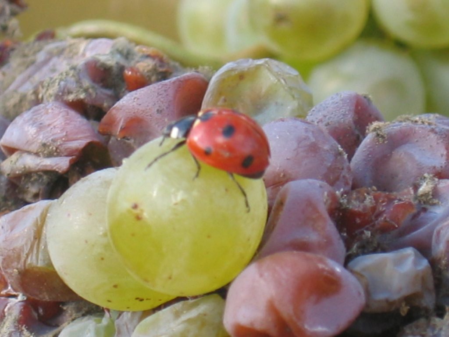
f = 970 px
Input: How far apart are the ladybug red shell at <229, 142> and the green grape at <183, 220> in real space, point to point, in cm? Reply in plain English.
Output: The 3D distance between the ladybug red shell at <229, 142> and the green grape at <183, 220> comes to 0.8 centimeters.
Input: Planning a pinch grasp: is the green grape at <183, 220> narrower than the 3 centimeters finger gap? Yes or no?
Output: Yes.
